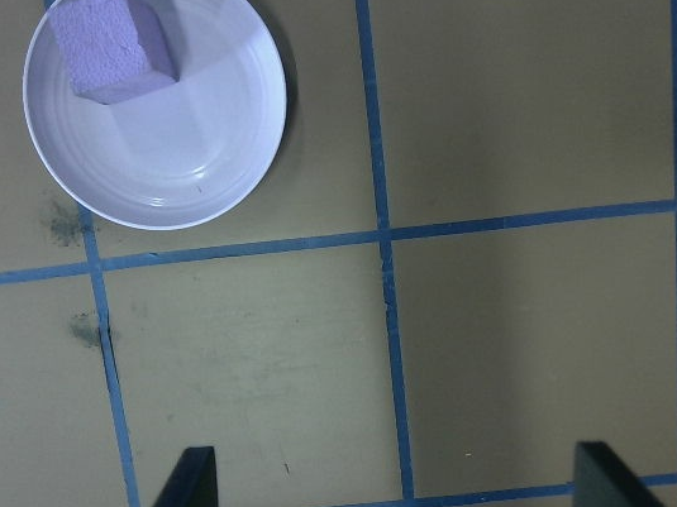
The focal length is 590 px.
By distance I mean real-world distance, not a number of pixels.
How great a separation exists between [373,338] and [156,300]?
7.21 inches

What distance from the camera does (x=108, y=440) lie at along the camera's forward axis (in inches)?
20.03

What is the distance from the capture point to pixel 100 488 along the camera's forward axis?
0.52 meters

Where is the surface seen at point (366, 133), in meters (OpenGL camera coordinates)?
(0.022, 0.095, -0.462)

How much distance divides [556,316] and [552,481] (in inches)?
5.75

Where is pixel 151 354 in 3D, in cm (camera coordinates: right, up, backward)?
(-15.7, -8.5, -49.5)

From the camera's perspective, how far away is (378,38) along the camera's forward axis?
17.70 inches

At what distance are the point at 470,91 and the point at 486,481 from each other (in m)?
0.33

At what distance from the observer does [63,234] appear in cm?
48.1

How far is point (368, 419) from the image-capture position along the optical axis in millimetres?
500

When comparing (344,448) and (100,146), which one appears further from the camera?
(344,448)

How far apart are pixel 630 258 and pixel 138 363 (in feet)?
1.36

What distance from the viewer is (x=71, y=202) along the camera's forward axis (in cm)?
47.7

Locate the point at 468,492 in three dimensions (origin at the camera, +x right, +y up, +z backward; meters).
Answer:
(0.113, -0.207, -0.508)

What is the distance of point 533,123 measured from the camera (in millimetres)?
456

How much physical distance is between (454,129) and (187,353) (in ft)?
0.94

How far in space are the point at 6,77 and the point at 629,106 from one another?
49.1 cm

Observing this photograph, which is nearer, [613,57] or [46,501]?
[613,57]

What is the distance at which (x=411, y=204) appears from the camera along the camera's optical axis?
470mm

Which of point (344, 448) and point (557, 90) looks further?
point (344, 448)

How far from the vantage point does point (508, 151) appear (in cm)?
46.1
